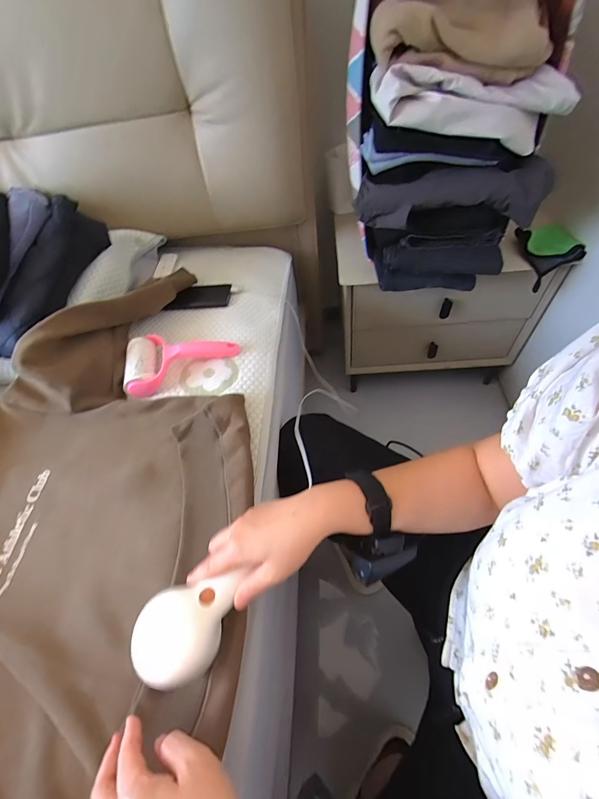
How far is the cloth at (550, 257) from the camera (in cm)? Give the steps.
Edge pixels: (516, 228), (537, 291)
True size: about 13.3 cm
Size in the image = sqrt((537 - 516)^2 + (291 - 228)^2) = 66 px
Focal length: about 340 px
Distance = focal length * true size / size in the image = 340 * 13.3 / 66 = 68.5 cm
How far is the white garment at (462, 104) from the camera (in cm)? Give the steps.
Edge pixels: (371, 98), (579, 100)
True size: about 29.3 cm
Size in the image = sqrt((579 - 371)^2 + (100 - 98)^2) = 208 px
Distance = focal length * true size / size in the image = 340 * 29.3 / 208 = 47.9 cm
